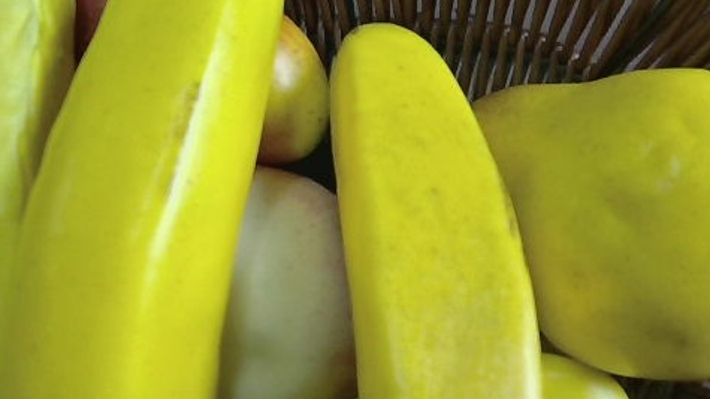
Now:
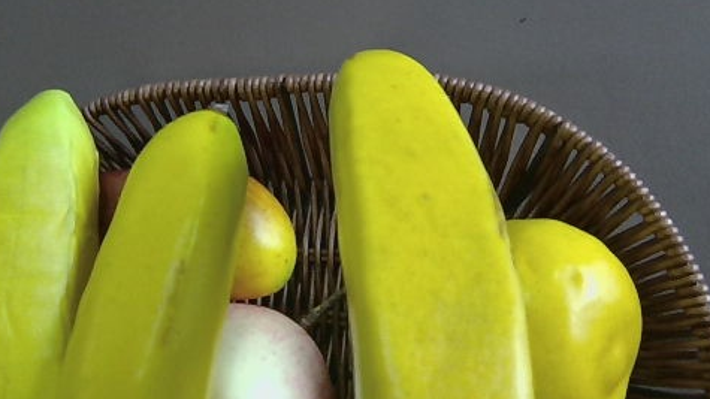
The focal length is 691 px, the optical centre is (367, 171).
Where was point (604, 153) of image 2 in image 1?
out of view
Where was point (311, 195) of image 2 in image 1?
hidden
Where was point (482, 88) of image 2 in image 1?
out of view
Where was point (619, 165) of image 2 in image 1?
out of view
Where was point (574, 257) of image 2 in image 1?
out of view
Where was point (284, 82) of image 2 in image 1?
out of view
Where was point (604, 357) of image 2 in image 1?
out of view
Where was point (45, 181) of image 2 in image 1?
out of view
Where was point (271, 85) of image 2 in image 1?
out of view
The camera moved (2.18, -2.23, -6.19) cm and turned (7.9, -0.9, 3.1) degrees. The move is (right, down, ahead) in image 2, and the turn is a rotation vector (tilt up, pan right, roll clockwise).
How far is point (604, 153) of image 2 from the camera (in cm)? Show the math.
In image 1: out of view, so can't triangulate
Estimated depth ≈ 24.0 cm
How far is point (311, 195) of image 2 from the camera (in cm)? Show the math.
In image 1: hidden, so can't triangulate
Estimated depth ≈ 29.8 cm
